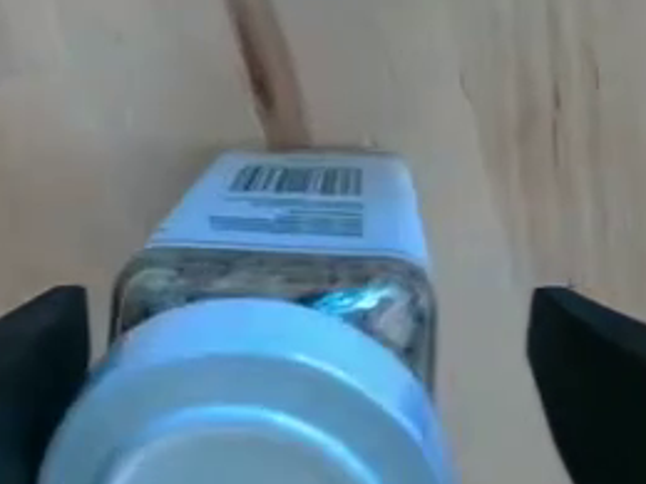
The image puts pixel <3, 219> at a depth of 7 inches.
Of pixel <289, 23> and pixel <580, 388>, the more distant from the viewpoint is pixel <289, 23>.
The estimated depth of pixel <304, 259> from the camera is 4 inches.
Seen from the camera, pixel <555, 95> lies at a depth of 7 inches.
